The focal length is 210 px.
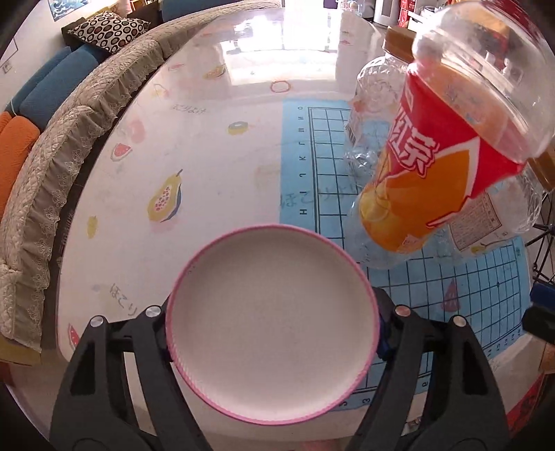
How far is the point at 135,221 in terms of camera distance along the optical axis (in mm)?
201

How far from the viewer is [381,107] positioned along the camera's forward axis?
11.6cm

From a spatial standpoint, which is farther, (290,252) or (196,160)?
(196,160)

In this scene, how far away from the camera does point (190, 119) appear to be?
0.268 meters

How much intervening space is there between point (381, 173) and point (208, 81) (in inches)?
14.16

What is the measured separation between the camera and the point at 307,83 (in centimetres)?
28.8

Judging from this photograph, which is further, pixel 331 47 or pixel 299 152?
pixel 331 47

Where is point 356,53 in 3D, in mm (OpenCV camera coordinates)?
(177, -369, 354)

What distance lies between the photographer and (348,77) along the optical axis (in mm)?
297

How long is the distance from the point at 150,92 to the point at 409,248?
1.636 feet

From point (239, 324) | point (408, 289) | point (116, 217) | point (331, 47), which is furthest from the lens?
point (331, 47)

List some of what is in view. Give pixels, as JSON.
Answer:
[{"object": "lace cover", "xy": [69, 139]}]

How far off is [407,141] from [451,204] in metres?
0.032

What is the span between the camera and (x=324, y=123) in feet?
0.798

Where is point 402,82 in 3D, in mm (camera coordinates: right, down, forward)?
(76, -83, 96)

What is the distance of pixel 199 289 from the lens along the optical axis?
0.200ft

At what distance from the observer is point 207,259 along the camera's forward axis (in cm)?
6.5

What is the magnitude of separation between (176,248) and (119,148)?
0.227 metres
